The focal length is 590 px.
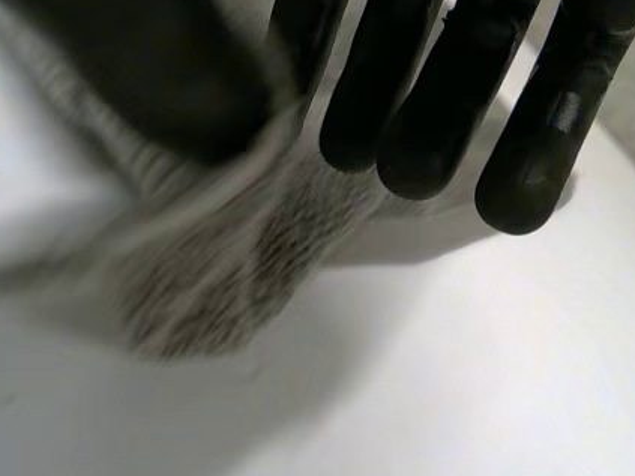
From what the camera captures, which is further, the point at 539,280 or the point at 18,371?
the point at 539,280

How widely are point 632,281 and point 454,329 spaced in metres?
0.21

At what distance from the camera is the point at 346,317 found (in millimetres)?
206

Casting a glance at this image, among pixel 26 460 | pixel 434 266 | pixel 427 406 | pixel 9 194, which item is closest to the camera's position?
pixel 26 460

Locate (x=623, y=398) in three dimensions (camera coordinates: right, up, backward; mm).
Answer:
(151, -79, -287)

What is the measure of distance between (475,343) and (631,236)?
0.27 meters

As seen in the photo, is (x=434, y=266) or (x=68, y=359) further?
(x=434, y=266)

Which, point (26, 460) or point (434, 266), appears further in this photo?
point (434, 266)

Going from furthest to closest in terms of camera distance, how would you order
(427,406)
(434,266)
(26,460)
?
(434,266), (427,406), (26,460)

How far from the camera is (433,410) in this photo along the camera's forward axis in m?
0.21

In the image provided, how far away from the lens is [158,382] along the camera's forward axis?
15.3 cm

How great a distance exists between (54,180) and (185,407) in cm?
7.6

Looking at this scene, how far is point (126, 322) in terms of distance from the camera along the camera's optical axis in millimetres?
158

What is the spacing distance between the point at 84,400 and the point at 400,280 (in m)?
0.13

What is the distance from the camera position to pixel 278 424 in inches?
6.56

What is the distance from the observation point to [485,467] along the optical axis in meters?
0.21

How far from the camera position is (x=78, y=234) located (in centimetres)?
16.7

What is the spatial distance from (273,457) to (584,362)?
0.617ft

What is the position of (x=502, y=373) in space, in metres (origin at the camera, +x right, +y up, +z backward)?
(0.076, -0.055, -0.241)

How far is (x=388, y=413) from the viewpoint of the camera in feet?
0.63

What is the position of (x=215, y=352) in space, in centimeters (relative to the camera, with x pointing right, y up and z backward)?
(-2.8, -3.2, -16.7)

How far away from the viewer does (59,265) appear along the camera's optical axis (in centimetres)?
15.9

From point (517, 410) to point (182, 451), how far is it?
14.2 cm
